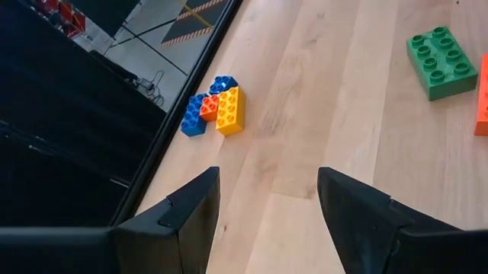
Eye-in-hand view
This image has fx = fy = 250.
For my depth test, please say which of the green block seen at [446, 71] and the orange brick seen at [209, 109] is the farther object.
orange brick
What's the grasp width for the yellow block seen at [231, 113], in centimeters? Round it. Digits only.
3
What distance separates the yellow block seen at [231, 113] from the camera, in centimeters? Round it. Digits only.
32
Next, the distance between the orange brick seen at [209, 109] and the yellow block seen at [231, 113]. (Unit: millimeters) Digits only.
48
